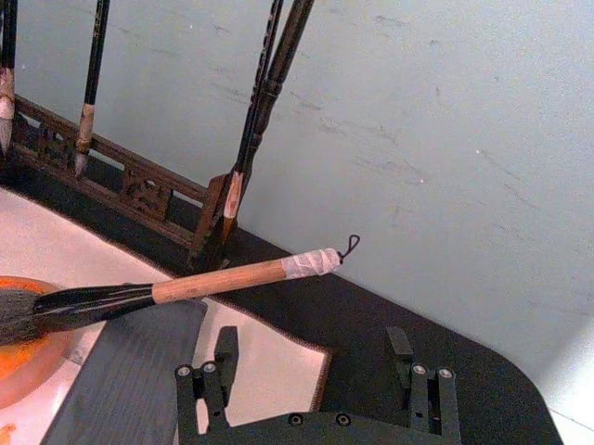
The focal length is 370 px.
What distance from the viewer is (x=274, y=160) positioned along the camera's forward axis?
450 mm

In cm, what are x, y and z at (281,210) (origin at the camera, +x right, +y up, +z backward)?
(-1.7, 1.5, -46.9)

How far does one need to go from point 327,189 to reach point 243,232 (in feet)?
0.412

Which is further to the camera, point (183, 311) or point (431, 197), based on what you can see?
point (431, 197)

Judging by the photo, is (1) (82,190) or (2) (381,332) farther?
(2) (381,332)

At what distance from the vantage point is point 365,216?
0.443 m

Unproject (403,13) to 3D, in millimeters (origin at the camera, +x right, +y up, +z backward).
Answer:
(107, 208, -358)

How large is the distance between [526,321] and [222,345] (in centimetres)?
42.7

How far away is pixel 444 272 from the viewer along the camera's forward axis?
0.441 m

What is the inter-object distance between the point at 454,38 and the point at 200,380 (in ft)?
1.235

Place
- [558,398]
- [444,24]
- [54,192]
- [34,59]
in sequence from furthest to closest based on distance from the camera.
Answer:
[34,59] > [558,398] > [54,192] > [444,24]

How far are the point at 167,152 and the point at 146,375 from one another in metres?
0.345

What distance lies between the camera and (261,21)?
39.8 cm

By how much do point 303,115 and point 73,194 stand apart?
0.272 m

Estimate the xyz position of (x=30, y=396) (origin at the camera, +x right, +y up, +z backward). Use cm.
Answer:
(-16.1, -10.6, -22.0)

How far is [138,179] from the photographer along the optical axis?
12.42 inches

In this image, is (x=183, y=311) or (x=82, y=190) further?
(x=82, y=190)

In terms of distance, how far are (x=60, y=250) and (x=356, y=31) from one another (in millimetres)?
360

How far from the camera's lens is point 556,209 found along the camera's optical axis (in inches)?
15.10

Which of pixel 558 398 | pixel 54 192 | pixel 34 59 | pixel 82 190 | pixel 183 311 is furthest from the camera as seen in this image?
pixel 34 59

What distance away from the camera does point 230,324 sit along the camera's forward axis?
32.7 cm

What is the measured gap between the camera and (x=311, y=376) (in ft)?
1.015

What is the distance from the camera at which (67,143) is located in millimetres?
320
